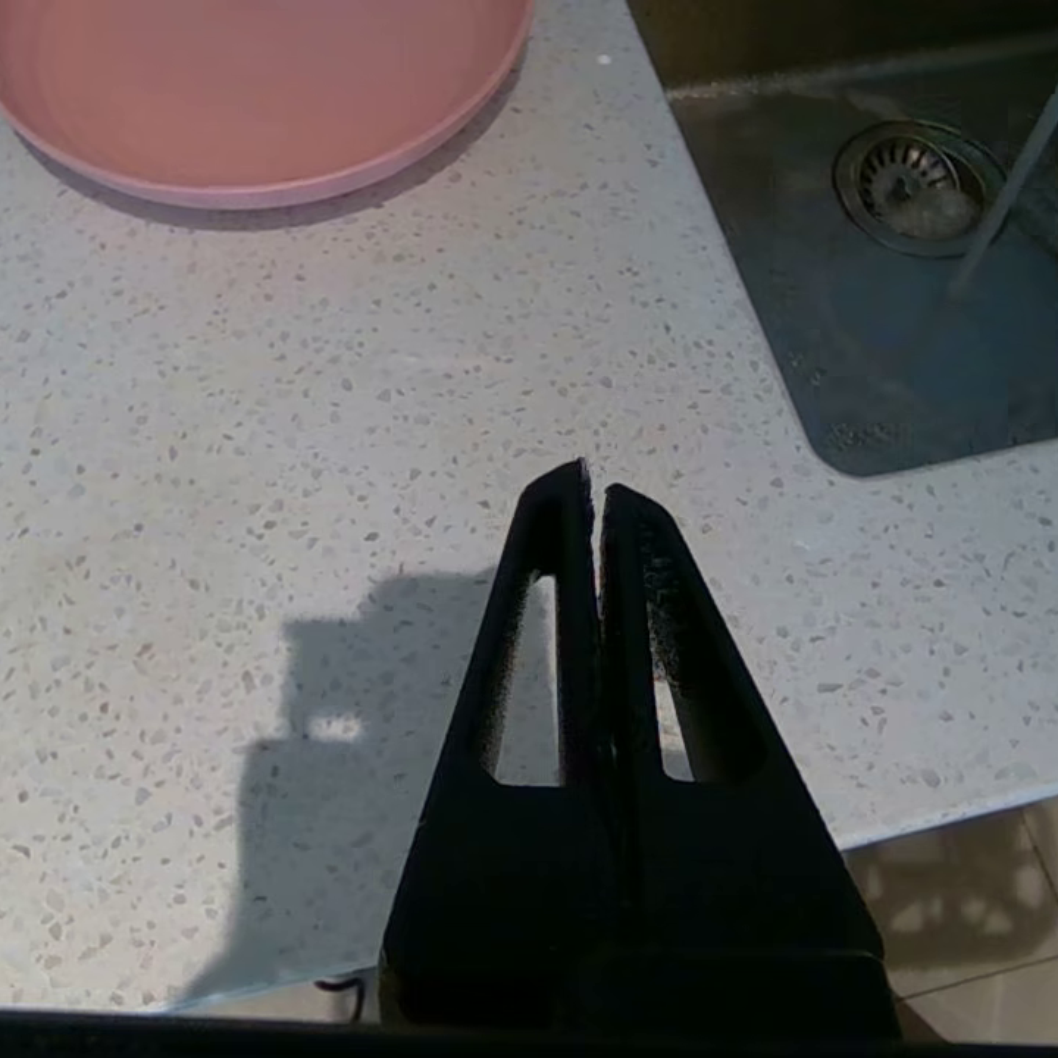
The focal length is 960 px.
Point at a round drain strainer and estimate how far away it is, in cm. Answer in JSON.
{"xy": [919, 178], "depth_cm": 64.2}
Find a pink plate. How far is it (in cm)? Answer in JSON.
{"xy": [227, 105], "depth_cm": 34.5}
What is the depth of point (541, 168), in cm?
33.8
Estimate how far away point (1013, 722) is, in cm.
26.2
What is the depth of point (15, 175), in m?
0.330
